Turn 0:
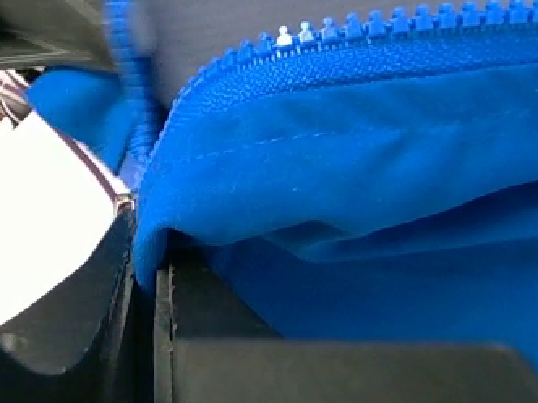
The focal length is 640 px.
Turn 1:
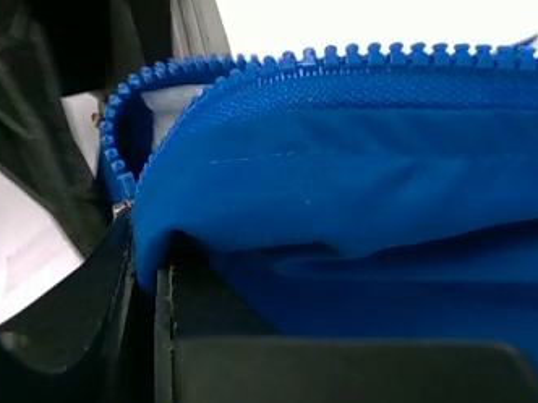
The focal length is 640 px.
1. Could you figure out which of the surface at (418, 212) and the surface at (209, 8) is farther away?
the surface at (209, 8)
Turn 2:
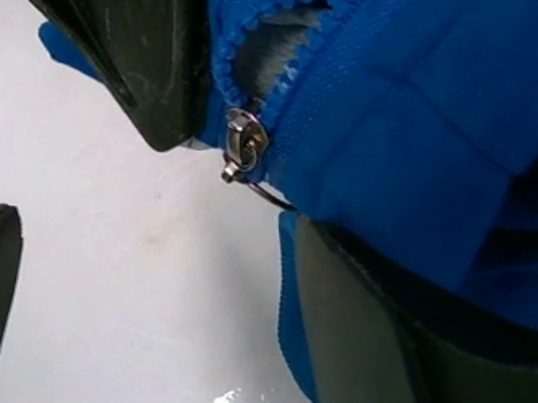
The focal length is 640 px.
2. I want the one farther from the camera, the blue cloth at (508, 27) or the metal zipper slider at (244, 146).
the metal zipper slider
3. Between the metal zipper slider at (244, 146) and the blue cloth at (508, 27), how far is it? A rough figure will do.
2 inches
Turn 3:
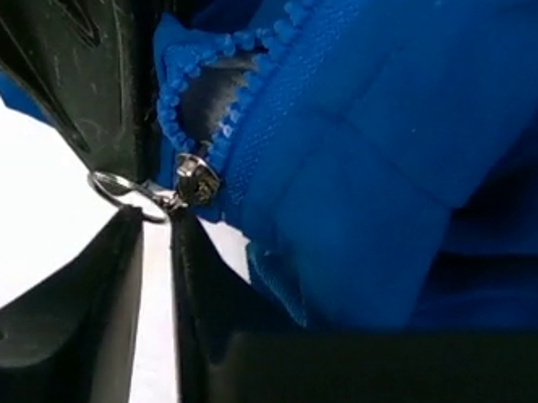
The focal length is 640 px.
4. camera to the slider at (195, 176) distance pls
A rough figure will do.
5 inches
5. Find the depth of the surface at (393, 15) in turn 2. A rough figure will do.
4 inches
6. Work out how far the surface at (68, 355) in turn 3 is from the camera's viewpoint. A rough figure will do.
3 inches
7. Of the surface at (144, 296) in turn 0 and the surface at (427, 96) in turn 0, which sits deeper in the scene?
the surface at (427, 96) in turn 0
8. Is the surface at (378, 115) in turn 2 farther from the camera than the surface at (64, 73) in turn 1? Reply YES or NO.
NO
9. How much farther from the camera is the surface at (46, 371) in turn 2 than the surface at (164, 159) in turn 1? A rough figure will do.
10 inches
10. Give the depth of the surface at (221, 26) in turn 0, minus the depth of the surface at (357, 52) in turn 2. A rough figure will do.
1 inch
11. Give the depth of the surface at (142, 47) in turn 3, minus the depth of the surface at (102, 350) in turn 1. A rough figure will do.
2 inches
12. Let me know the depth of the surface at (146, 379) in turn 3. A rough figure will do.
11 inches
